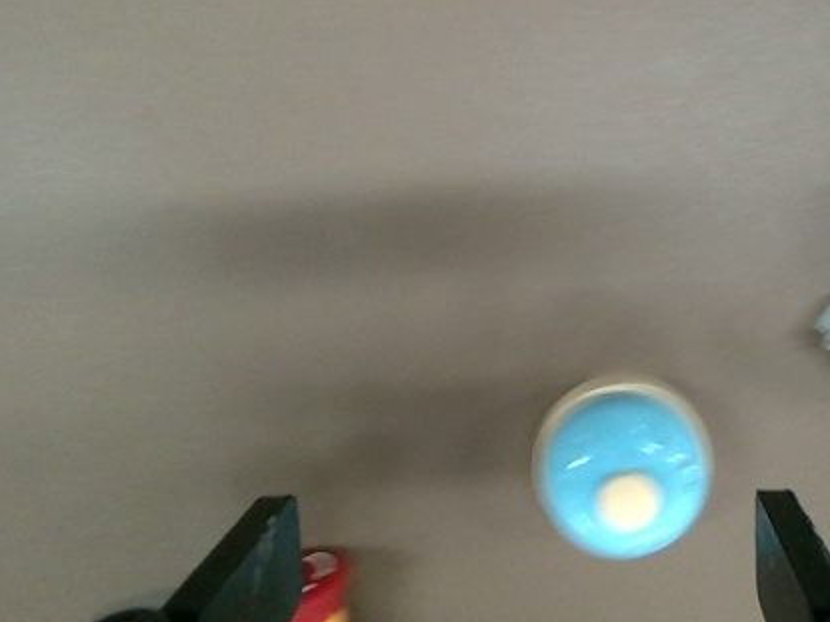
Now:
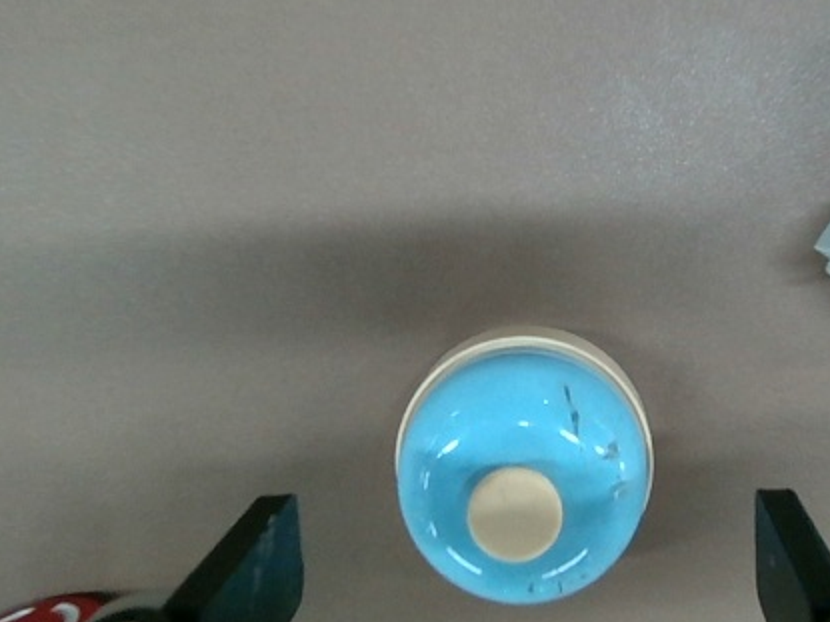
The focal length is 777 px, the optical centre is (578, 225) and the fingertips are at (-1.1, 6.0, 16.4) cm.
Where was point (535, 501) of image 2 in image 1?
[639, 494]
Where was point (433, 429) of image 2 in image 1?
[571, 443]
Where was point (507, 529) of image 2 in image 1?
[621, 511]
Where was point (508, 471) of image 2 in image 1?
[623, 475]
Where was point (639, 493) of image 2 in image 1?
[702, 490]
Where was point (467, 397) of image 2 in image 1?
[595, 424]
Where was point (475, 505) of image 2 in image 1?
[601, 495]
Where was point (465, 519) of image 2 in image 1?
[593, 504]
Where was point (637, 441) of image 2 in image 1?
[701, 456]
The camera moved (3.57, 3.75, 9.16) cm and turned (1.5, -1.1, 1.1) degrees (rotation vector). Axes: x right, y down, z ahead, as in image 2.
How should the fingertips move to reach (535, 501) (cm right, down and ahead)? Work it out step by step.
Match in image 1: (639, 494)
Lens distortion: small
With the camera's turn undone = (639, 494) rotated by (-1.5, 1.1, -1.1) degrees = (660, 516)
Parallax in x = 660 - 535 = 125 px
Pixels from centre = 660 - 578 = 82 px
Depth = (focal length * move right - pixels from centre * move ahead) / parallax = (777 * 3.57 - 82 * 9.16) / 125 = (2773.89 - 751.12) / 125 = 2022.77 / 125 = 16.2 cm
Right of the camera = (x - centre x) * depth / focal length = (535 - 578) * 16.2 / 777 = -0.9 cm
Down from the camera = (y - centre y) * depth / focal length = (501 - 225) * 16.2 / 777 = 5.8 cm
Offset = (right, down, depth) - fingertips = (-0.9, 5.8, 16.2) - (-1.1, 6.0, 16.4) = (0.2, -0.2, -0.2) cm
Is that point where the fingertips would close? yes
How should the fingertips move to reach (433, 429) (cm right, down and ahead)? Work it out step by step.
Match in image 1: (571, 443)
Lens distortion: small
With the camera's turn undone = (571, 443) rotated by (-1.5, 1.1, -1.1) degrees = (590, 465)
Parallax in x = 590 - 433 = 157 px
Pixels from centre = 590 - 578 = 12 px
Depth = (focal length * move right - pixels from centre * move ahead) / parallax = (777 * 3.57 - 12 * 9.16) / 157 = (2773.89 - 109.92) / 157 = 2663.97 / 157 = 17.0 cm
Right of the camera = (x - centre x) * depth / focal length = (433 - 578) * 17.0 / 777 = -3.2 cm
Down from the camera = (y - centre y) * depth / focal length = (429 - 225) * 17.0 / 777 = 4.5 cm
Offset = (right, down, depth) - fingertips = (-3.2, 4.5, 17.0) - (-1.1, 6.0, 16.4) = (-2.1, -1.5, 0.6) cm
Is that point where the fingertips would close? maybe
